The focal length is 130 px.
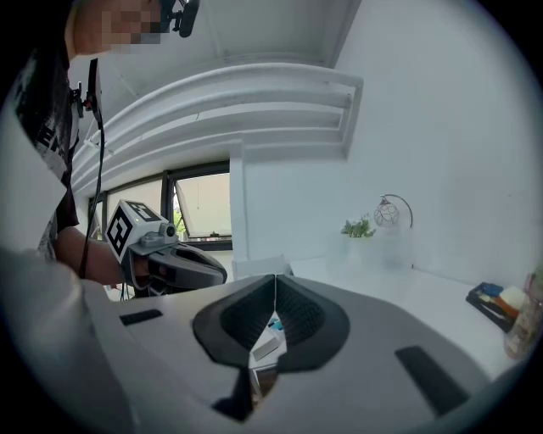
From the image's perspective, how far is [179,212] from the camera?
1473mm

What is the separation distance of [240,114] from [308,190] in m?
0.90

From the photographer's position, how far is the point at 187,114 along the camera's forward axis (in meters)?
0.78

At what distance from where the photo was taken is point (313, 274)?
0.69m

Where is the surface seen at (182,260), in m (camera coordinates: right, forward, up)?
(-0.118, 0.140, -0.059)

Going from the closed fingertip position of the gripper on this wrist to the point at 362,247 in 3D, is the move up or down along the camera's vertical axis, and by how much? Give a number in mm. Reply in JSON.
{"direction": "down", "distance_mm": 102}

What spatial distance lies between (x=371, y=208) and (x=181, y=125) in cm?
179.1

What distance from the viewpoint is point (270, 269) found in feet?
2.83

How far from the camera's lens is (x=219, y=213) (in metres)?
1.45

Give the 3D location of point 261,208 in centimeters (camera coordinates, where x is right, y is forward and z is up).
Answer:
(-10.0, 101.4, 5.1)

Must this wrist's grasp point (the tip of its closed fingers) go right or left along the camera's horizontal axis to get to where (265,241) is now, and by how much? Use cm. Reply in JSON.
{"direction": "left", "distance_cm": 6.6}

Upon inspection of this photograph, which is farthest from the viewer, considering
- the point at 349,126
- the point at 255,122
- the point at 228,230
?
the point at 228,230

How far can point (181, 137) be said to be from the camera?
3.442 ft

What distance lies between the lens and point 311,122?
1.05 m

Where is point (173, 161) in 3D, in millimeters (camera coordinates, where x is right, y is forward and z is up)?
(-1114, 1140, 597)

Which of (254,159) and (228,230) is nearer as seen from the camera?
(254,159)

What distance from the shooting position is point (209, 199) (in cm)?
142.5

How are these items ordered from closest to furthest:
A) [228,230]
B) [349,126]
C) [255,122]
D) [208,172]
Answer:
[349,126]
[255,122]
[208,172]
[228,230]

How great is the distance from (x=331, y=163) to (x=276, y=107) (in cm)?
68.5

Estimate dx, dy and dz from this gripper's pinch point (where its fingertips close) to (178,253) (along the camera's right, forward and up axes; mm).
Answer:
(-141, 60, -6)

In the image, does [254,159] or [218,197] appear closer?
[254,159]

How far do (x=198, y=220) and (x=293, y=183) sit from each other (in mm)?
1258

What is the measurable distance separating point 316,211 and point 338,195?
0.25 meters

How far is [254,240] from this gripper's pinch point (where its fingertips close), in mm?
916

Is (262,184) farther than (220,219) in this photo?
No

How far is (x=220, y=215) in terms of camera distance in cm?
145.5

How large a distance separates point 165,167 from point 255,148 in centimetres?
116.8
